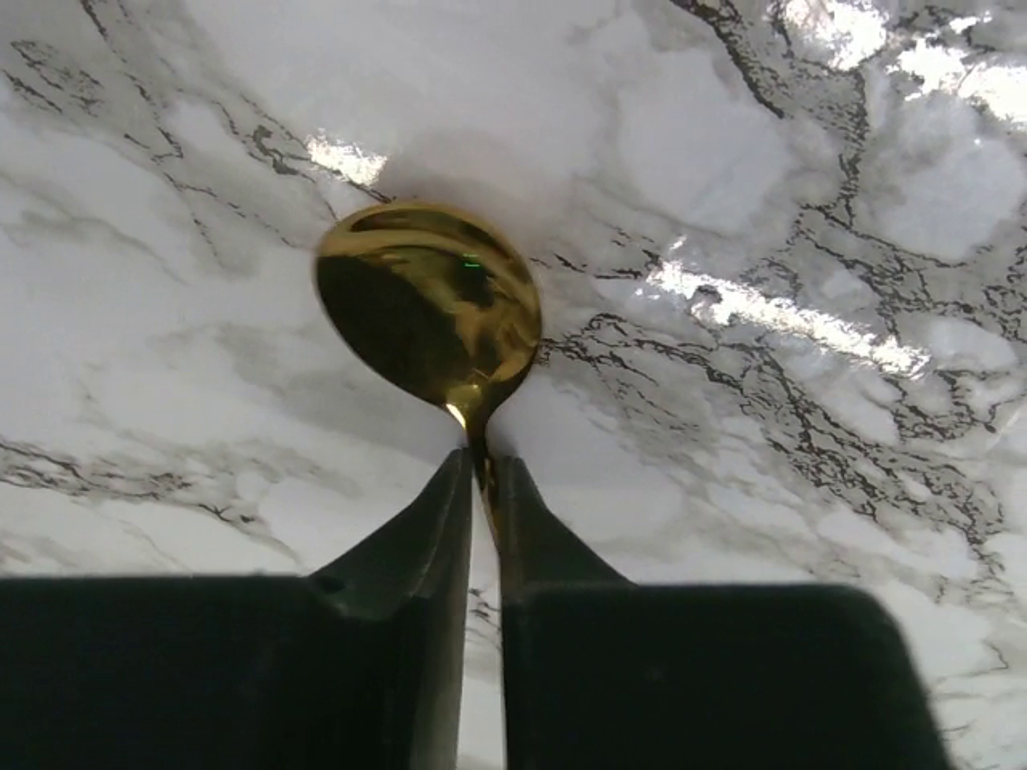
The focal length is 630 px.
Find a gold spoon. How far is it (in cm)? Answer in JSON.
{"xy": [429, 295], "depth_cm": 12.1}
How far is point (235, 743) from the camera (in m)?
0.029
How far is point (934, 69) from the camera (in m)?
0.097
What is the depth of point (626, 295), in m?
0.123
